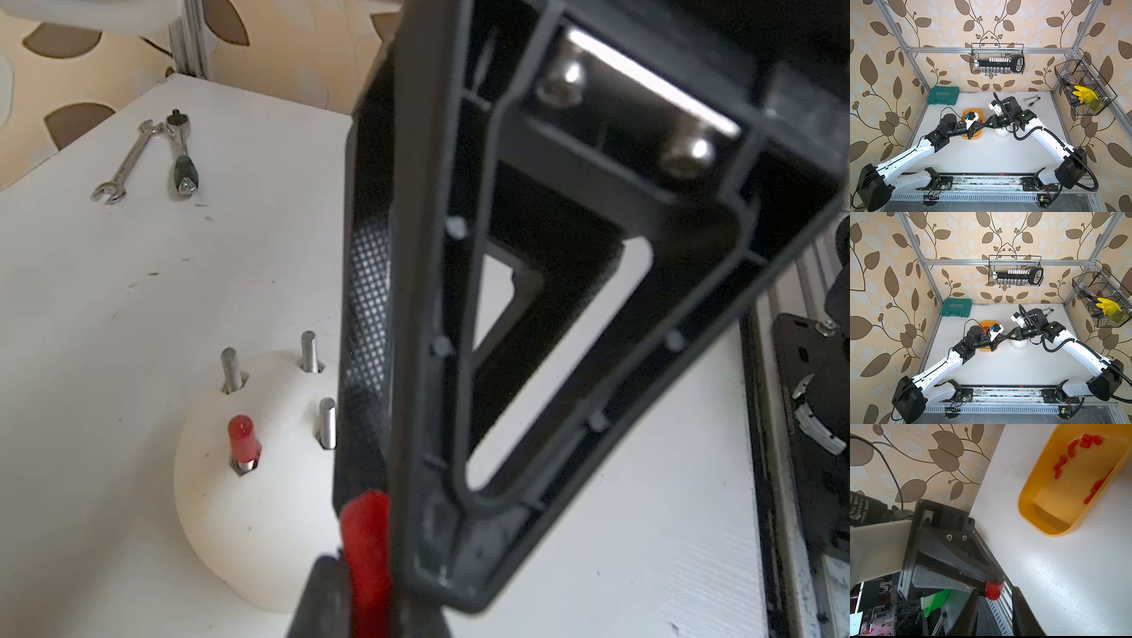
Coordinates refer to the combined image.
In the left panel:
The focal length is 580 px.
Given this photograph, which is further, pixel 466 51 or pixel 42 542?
pixel 42 542

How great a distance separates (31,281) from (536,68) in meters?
0.531

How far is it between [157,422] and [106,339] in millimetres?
93

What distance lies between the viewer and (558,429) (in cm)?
9.3

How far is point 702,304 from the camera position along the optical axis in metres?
0.094

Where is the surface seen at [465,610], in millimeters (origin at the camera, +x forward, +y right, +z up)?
(90, 5, -39)

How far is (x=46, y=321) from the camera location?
44.6 cm

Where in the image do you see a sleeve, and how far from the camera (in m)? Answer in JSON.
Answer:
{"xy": [364, 537], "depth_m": 0.096}

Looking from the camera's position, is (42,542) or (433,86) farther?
(42,542)

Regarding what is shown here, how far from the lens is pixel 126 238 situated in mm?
516

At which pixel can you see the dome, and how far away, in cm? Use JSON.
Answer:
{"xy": [251, 542], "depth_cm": 26.7}

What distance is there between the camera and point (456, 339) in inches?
3.34

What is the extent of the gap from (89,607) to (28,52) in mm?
522

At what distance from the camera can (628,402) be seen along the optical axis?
0.094m

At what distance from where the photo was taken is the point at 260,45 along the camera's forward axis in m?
0.749

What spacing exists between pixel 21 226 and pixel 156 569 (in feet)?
1.178

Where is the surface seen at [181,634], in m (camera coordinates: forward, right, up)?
(0.321, -0.134, -0.159)

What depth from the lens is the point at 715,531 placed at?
0.399 m

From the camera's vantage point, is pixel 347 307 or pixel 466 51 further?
pixel 347 307
